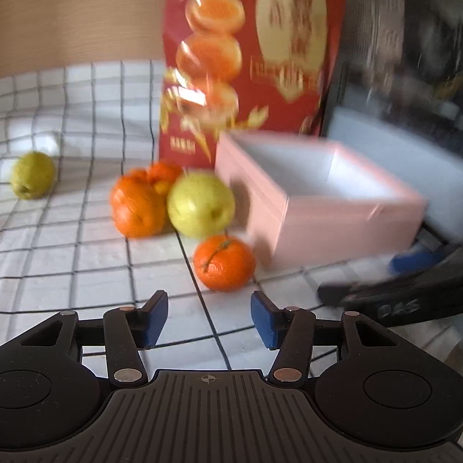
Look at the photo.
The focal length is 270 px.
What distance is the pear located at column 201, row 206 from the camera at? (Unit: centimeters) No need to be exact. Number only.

22

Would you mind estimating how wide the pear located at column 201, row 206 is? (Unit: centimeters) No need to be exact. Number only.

6

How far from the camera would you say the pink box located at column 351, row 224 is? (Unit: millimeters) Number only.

213

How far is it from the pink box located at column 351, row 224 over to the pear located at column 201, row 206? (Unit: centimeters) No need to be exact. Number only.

13

